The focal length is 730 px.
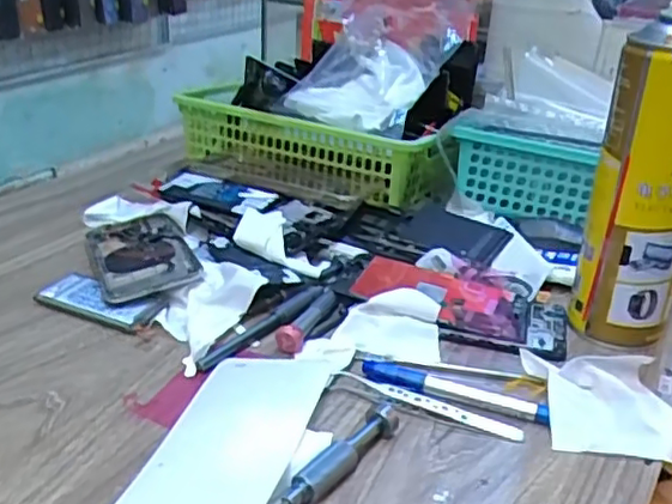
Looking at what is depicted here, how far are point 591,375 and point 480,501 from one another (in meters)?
0.121

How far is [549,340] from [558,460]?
11.5 centimetres

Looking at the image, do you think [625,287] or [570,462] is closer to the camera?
[570,462]

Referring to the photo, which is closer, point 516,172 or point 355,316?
point 355,316

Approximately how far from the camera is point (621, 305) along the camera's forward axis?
47.6 centimetres

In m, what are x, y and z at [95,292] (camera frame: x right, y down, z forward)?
(-0.171, 0.029, 0.518)

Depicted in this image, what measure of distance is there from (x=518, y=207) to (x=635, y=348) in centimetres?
18.5

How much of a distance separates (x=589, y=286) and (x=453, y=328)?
95 millimetres

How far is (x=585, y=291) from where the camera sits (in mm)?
496

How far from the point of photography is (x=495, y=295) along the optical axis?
53.8 centimetres

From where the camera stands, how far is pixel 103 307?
50.5cm

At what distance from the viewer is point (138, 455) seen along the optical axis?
1.269 ft

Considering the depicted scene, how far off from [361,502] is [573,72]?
0.509m

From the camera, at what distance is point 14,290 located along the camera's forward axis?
53.4 centimetres

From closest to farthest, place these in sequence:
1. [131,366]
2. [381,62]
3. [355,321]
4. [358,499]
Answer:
[358,499] → [131,366] → [355,321] → [381,62]

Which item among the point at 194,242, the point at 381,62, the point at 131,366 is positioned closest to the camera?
the point at 131,366

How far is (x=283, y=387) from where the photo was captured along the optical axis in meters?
0.434

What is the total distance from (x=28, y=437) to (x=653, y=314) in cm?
38.6

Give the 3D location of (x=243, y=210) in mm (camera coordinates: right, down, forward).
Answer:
(-75, -34, 591)

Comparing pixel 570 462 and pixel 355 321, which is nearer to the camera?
pixel 570 462

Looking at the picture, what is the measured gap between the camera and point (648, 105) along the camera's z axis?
1.387 ft

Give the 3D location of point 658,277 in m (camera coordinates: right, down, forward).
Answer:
(0.204, 0.016, 0.465)

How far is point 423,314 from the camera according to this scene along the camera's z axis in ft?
1.655
